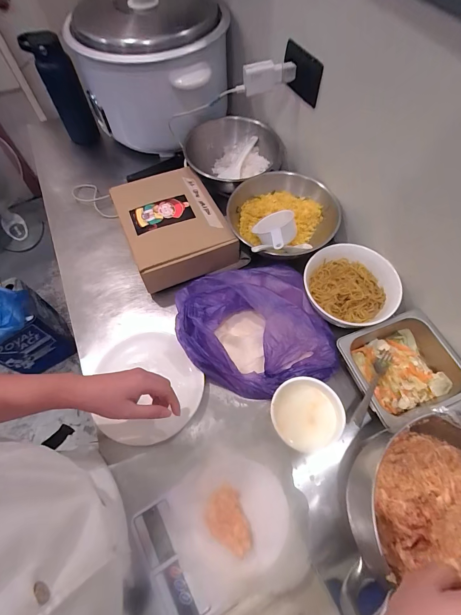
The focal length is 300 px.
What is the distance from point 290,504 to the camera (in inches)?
17.29

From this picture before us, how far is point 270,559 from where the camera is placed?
0.403m

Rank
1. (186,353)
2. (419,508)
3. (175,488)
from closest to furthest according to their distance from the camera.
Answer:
(419,508)
(175,488)
(186,353)

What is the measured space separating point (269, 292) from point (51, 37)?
0.764 m

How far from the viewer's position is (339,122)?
23.74 inches

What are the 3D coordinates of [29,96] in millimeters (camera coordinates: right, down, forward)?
(-689, -725, 1038)

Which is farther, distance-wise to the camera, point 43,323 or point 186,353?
point 43,323

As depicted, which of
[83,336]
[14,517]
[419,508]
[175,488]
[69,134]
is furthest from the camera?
[69,134]

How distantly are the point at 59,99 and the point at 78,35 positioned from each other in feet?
0.569

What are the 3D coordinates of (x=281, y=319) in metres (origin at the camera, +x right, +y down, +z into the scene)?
(0.092, 0.021, 0.547)

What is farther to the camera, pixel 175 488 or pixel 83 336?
pixel 83 336

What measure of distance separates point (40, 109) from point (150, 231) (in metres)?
0.827

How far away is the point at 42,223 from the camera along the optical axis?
168.5 centimetres

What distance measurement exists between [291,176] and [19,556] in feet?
2.306

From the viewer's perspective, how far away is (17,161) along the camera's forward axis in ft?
5.254

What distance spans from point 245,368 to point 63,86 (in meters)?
0.833

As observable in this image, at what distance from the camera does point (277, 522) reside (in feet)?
1.394

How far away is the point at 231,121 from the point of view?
2.486 feet

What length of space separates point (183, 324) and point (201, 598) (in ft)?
1.257

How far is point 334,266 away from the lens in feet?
1.981

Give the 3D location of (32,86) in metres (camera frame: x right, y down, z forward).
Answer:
(-0.639, -0.713, 0.976)

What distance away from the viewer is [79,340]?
595mm

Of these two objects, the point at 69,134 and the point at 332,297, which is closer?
the point at 332,297
